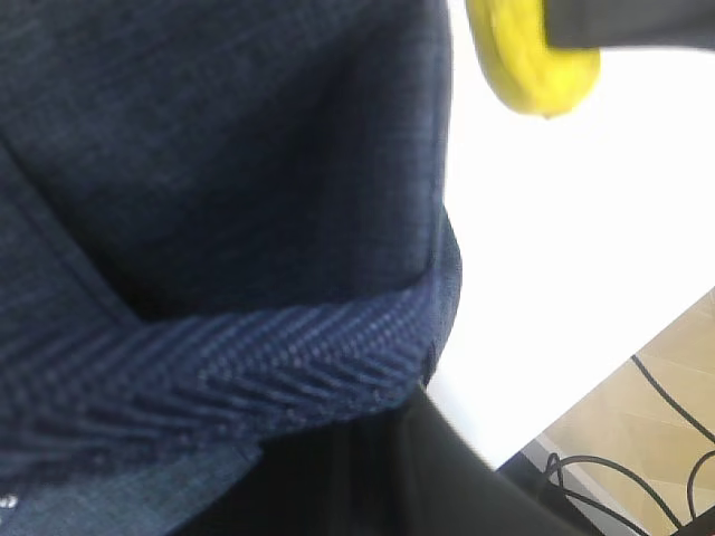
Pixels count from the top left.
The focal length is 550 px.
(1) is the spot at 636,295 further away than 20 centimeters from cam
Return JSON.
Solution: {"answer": true}
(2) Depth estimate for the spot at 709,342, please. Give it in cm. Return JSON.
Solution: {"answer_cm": 141.6}
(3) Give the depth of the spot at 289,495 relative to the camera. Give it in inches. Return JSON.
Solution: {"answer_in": 2.7}
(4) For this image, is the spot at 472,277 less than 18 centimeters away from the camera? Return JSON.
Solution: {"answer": false}
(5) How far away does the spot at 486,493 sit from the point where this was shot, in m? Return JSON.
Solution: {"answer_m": 0.070}
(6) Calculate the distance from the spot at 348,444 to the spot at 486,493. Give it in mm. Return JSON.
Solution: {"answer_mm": 22}
